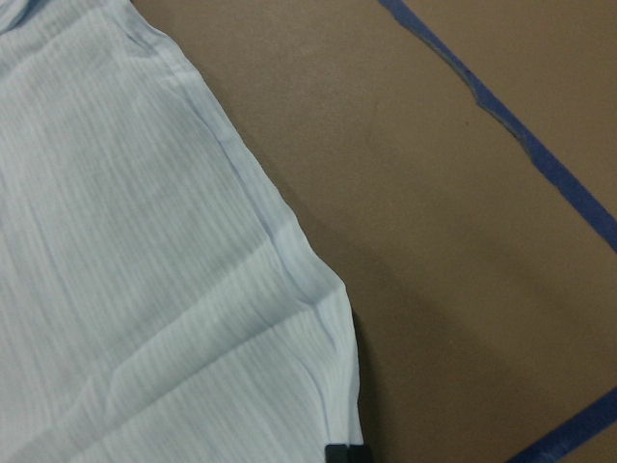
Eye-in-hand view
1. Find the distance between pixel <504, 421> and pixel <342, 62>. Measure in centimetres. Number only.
19.7
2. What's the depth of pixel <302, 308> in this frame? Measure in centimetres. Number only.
21.9
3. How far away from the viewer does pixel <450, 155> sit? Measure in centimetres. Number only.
22.4
